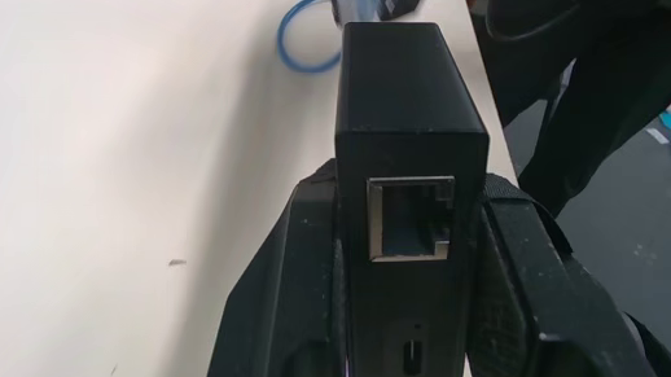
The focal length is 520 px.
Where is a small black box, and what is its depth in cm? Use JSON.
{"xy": [411, 137], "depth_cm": 6.8}
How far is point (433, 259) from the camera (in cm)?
7.4
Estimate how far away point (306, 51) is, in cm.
36.3
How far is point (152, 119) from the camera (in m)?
0.263
